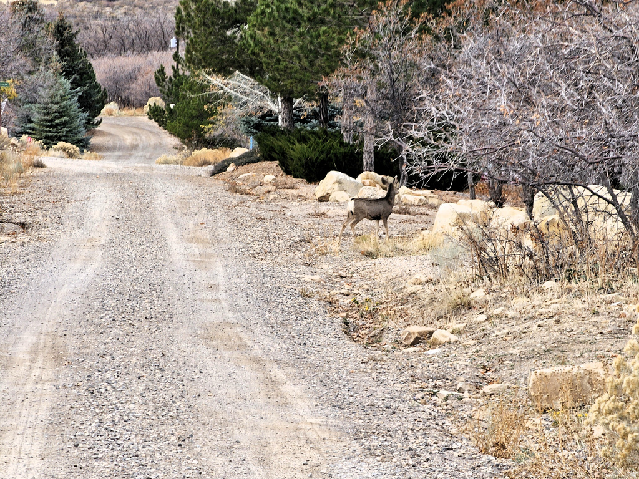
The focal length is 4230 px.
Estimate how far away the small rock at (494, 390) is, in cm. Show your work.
Opposite edges: (481, 391), (512, 386)
Actual size ~ 26.6 cm
Size in pixels = sqrt((512 - 481)**2 + (391 - 386)**2) = 31 px
Distance = focal length * actual size / size in pixels = 4230 * 26.6 / 31 = 3629.6 cm
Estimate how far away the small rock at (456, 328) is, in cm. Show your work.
Opposite edges: (447, 328), (466, 328)
Actual size ~ 17.0 cm
Size in pixels = 466 - 447 = 19 px
Distance = focal length * actual size / size in pixels = 4230 * 17.0 / 19 = 3784.7 cm
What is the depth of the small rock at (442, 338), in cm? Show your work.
Opposite edges: (430, 342), (457, 337)
Actual size ~ 24.5 cm
Size in pixels = sqrt((457 - 430)**2 + (342 - 337)**2) = 27 px
Distance = focal length * actual size / size in pixels = 4230 * 24.5 / 27 = 3838.3 cm
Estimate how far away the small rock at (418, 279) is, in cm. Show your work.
Opposite edges: (408, 281), (432, 278)
Actual size ~ 29.5 cm
Size in pixels = sqrt((432 - 408)**2 + (281 - 278)**2) = 24 px
Distance = focal length * actual size / size in pixels = 4230 * 29.5 / 24 = 5199.4 cm
